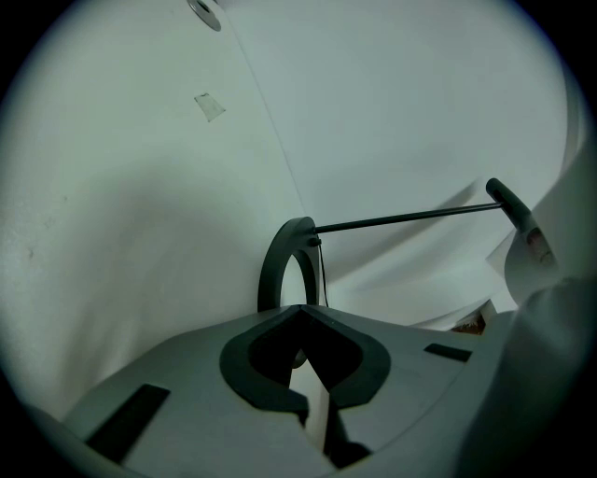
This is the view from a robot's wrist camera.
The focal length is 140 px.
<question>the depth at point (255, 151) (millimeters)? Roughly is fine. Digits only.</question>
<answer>129</answer>
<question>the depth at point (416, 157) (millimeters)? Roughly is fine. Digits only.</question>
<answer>184</answer>
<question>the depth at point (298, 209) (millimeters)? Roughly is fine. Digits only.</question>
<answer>242</answer>
